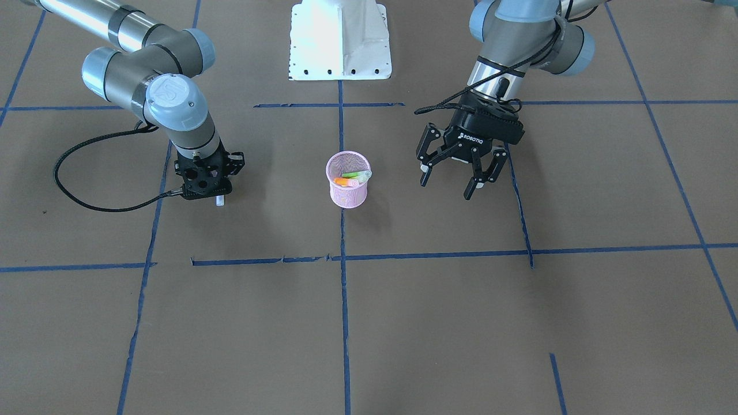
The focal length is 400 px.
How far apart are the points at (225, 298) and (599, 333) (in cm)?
74.6
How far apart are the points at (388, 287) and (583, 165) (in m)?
0.565
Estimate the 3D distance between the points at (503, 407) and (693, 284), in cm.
50.1
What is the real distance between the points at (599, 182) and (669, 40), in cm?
56.4
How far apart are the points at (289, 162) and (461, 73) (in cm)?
52.0
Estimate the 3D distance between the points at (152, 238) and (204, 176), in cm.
24.5
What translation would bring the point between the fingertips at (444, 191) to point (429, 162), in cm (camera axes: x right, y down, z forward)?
-3.2, -4.6, -3.7
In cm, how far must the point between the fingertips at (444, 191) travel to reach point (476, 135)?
12.2
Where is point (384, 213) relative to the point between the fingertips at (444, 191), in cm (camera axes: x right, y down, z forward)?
-9.8, 4.1, 18.0
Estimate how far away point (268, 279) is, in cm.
80.8
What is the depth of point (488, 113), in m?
0.542
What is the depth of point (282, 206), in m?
0.879
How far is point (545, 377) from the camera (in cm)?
75.1
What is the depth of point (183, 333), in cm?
75.8
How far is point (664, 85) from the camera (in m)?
1.072
